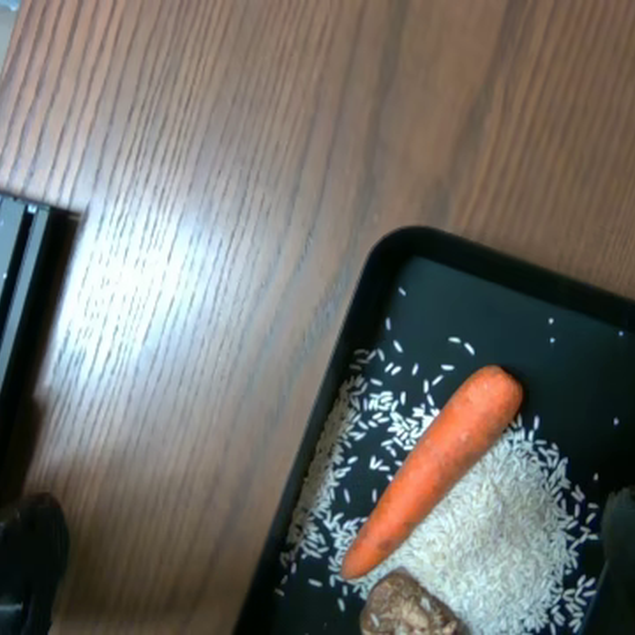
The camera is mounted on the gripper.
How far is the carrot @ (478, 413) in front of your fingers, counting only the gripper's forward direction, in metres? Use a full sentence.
Looking down the gripper's axis, the fingertips are behind the carrot @ (478, 413) by 0.159m.
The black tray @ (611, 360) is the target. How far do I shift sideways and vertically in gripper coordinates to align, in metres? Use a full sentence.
To line the gripper up with the black tray @ (611, 360) in its own frame, it should move 0.144m right and 0.079m down.
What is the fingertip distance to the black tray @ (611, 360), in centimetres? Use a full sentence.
From the end effector fingertips to the black tray @ (611, 360) it is 25.0cm.
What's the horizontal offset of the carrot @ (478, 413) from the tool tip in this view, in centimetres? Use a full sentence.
In the left-right direction, the carrot @ (478, 413) is displaced from the claw by 7.0cm right.
